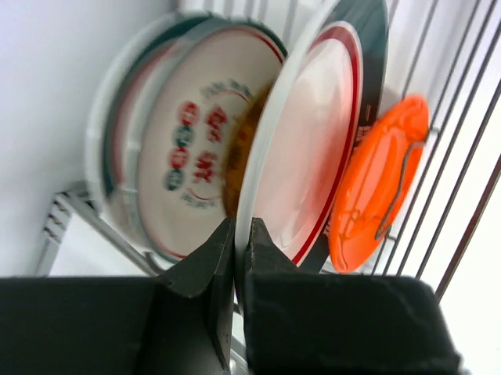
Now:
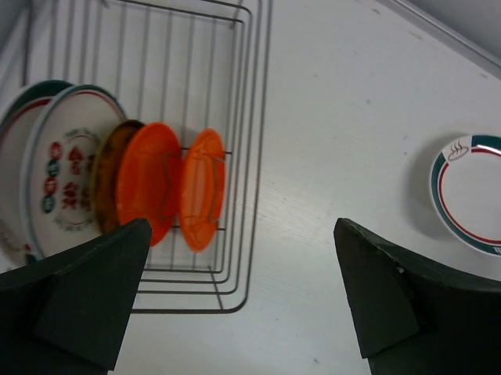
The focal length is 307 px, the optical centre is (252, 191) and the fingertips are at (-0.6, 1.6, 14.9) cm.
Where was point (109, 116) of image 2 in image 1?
[268, 62]
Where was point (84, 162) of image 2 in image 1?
[227, 126]
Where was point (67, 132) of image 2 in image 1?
[207, 86]
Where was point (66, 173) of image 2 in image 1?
[202, 141]
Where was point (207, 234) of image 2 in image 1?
[362, 248]
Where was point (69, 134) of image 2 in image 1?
[209, 89]
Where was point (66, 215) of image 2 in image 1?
[198, 190]
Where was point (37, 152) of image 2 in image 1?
[158, 118]
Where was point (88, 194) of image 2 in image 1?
[223, 169]
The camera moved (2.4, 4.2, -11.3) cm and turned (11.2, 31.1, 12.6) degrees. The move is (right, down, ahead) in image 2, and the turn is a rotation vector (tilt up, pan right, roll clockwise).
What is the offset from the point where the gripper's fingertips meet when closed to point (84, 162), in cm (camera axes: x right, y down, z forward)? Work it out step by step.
Same point in image 1: (227, 126)
Lens distortion: small
Without the rotation = (227, 126) rotated by (-11.2, -31.1, -12.6) degrees = (24, 210)
Disparity in x = 24 - 84 = -60 px
Pixels from centre = 24 - 252 = -228 px
Depth = (focal length * move right - pixels from centre * move ahead) / disparity = (307 * 2.4 - (-228) * (-11.3)) / (-60) = (736.8 - 2576.4) / (-60) = -1839.6 / (-60) = 30.7 cm
Right of the camera ≈ -17.0 cm
Down from the camera ≈ -2.9 cm
From the fingertips = (right, down, depth) - fingertips = (-17.0, -2.9, 30.7) - (-0.6, 1.6, 14.9) = (-16.4, -4.5, 15.8) cm
Is that point where the fingertips would close? no
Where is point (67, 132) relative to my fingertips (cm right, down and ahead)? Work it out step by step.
Same point in image 1: (207, 86)
Lens distortion: small
Without the rotation = (207, 86) rotated by (-11.2, -31.1, -12.6) degrees = (-15, 167)
Disparity in x = -15 - 67 = -82 px
Pixels from centre = -15 - 252 = -267 px
Depth = (focal length * move right - pixels from centre * move ahead) / disparity = (307 * 2.4 - (-267) * (-11.3)) / (-82) = (736.8 - 3017.1) / (-82) = -2280.3 / (-82) = 27.8 cm
Right of the camera ≈ -17.0 cm
Down from the camera ≈ -5.5 cm
From the fingertips = (right, down, depth) - fingertips = (-17.0, -5.5, 27.8) - (-0.6, 1.6, 14.9) = (-16.4, -7.1, 12.9) cm
Is that point where the fingertips would close? no
